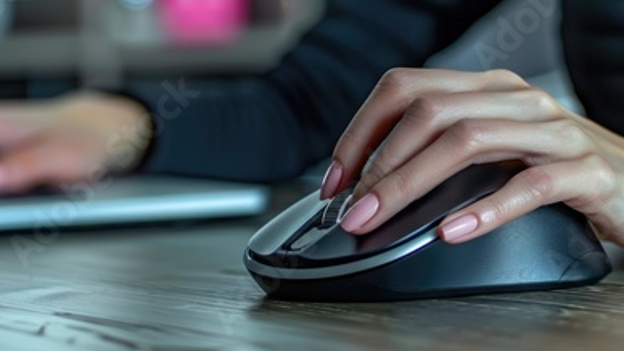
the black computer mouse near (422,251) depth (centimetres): 62.8
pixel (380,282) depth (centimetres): 62.7
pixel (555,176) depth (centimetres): 65.1
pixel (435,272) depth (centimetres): 63.1
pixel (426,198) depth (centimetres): 64.3
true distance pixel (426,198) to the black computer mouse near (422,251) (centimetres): 2.3
